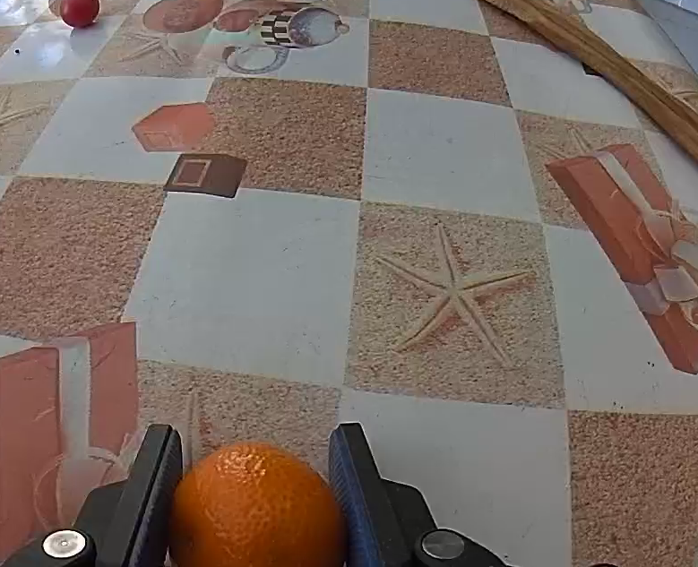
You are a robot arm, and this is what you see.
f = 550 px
point column 56, row 128 depth (from camera) (meters): 0.191
depth at point column 338, row 443 (meters): 0.109
depth to point column 486, row 451 (meters): 0.131
depth at point column 469, row 498 (meters): 0.123
